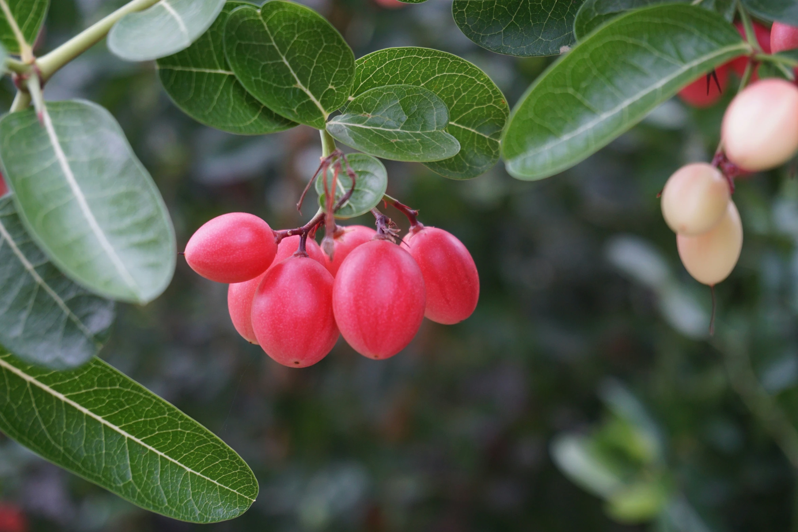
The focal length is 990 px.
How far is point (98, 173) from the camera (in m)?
0.139
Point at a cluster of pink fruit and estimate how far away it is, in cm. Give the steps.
Location: (333, 285)
Opposite edges: (190, 266), (477, 294)
Apparent size = √((477 - 190)² + (294 - 266)²) = 288 px
True size ≈ 4.8 cm
Depth = focal length · true size / apparent size = 990 · 4.8 / 288 = 16.5 cm
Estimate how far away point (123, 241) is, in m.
0.134
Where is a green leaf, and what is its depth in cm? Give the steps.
Location: (457, 96)
Opposite edges: (384, 49), (499, 147)
Apparent size = √((499 - 384)² + (147 - 49)²) = 151 px
True size ≈ 2.7 cm
Depth = focal length · true size / apparent size = 990 · 2.7 / 151 = 17.7 cm
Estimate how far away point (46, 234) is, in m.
0.132
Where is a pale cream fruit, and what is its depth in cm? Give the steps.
Location: (713, 249)
Opposite edges: (692, 275), (739, 213)
Apparent size = √((739 - 692)² + (275 - 213)²) = 78 px
True size ≈ 1.2 cm
Depth = focal length · true size / apparent size = 990 · 1.2 / 78 = 15.2 cm
